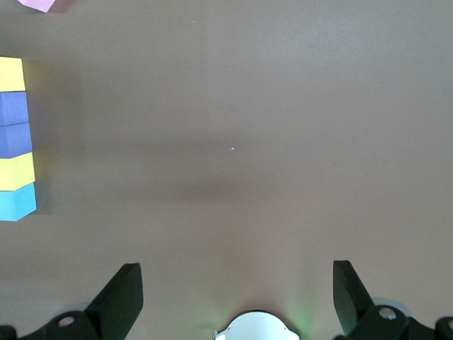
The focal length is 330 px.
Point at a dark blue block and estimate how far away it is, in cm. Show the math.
Location: (8, 109)
Opposite edges: (8, 92), (8, 124)
Size in pixels = 124 - 92 = 32 px
Real size ~ 5.7 cm
Depth = focal length * real size / size in pixels = 330 * 5.7 / 32 = 58.8 cm
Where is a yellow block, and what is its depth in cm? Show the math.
Location: (10, 175)
Opposite edges: (9, 159), (12, 190)
Size in pixels = sqrt((12 - 9)**2 + (190 - 159)**2) = 31 px
Real size ~ 5.8 cm
Depth = focal length * real size / size in pixels = 330 * 5.8 / 31 = 61.7 cm
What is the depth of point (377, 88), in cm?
61.5
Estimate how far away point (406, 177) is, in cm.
65.3
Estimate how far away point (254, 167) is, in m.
0.651
